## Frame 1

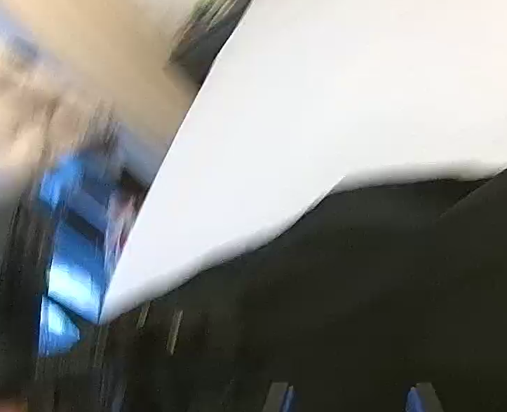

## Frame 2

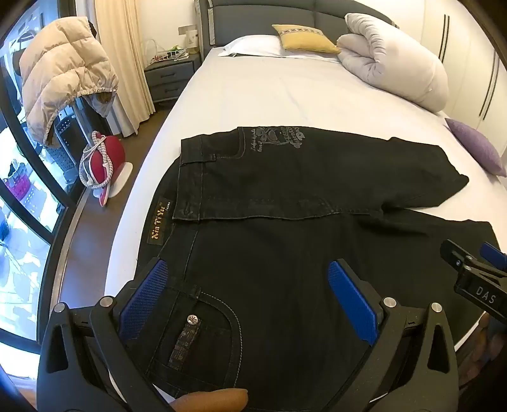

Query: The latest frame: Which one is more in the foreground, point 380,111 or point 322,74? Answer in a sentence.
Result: Point 380,111 is nearer.
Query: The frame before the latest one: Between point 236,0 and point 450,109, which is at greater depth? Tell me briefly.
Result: point 236,0
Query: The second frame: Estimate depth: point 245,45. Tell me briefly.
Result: Around 1.154 m.
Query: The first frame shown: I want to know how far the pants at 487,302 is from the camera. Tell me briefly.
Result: Somewhere near 0.180 m.
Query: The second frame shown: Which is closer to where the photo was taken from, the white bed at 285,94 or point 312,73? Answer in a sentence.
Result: The white bed at 285,94 is closest.
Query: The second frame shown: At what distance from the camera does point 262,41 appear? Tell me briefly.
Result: Approximately 1.155 m.
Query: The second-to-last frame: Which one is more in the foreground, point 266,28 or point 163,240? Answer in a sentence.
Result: Point 163,240 is closer to the camera.
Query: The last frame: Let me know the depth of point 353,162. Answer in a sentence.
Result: That's 0.314 m.
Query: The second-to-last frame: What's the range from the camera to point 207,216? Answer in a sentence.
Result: The depth is 0.489 m.
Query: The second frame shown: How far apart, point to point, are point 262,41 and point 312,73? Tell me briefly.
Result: approx 0.798 m
